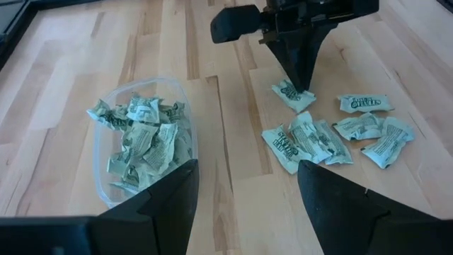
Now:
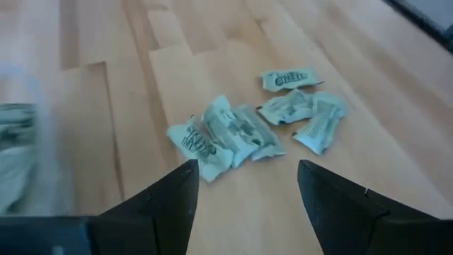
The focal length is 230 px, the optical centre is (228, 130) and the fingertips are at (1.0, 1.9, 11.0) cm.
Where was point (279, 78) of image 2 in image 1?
[355, 102]
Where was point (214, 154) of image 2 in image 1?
[296, 155]
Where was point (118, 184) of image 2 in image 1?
[226, 164]
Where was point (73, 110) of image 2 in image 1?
[196, 110]
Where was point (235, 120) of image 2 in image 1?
[315, 131]
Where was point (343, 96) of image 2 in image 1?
[413, 123]
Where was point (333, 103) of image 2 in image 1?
[402, 128]
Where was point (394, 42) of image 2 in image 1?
out of view
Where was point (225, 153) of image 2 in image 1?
[305, 155]
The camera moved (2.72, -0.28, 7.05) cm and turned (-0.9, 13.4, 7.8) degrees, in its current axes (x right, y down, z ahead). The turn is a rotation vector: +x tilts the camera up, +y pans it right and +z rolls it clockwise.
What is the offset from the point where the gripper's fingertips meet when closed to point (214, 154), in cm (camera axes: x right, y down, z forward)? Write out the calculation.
In image 1: (296, 155)
Lens distortion: small
Without the rotation = (296, 155) rotated by (0.9, -13.4, -7.8) degrees = (243, 145)
Shift in x = 243 − 214 = 29 px
Pixels from centre = 243 − 228 = 15 px
Depth = (focal length × move right − pixels from centre × move ahead) ÷ shift = (230 × 2.72 − 15 × 7.05) ÷ 29 = (625.6 − 105.75) ÷ 29 = 519.85 ÷ 29 = 17.9 cm
Right of the camera = (x − centre x) × depth ÷ focal length = (214 − 228) × 17.9 ÷ 230 = -1.1 cm
Down from the camera = (y − centre y) × depth ÷ focal length = (154 − 130) × 17.9 ÷ 230 = 1.9 cm
Offset = (right, down, depth) − fingertips = (-1.1, 1.9, 17.9) − (1.0, 1.9, 11.0) = (-2.1, 0.0, 6.9) cm
Is that point where the fingertips would close? no
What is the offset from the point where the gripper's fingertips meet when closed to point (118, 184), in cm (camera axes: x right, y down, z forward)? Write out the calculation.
In image 1: (226, 164)
Lens distortion: small
Without the rotation = (226, 164) rotated by (0.9, -13.4, -7.8) degrees = (176, 165)
Shift in x = 176 − 118 = 58 px
Pixels from centre = 176 − 228 = -52 px
Depth = (focal length × move right − pixels from centre × move ahead) ÷ shift = (230 × 2.72 − (-52) × 7.05) ÷ 58 = (625.6 − (-366.6)) ÷ 58 = 992.2 ÷ 58 = 17.1 cm
Right of the camera = (x − centre x) × depth ÷ focal length = (118 − 228) × 17.1 ÷ 230 = -8.2 cm
Down from the camera = (y − centre y) × depth ÷ focal length = (184 − 130) × 17.1 ÷ 230 = 4.0 cm
Offset = (right, down, depth) − fingertips = (-8.2, 4.0, 17.1) − (1.0, 1.9, 11.0) = (-9.2, 2.1, 6.1) cm
Is that point where the fingertips would close? no
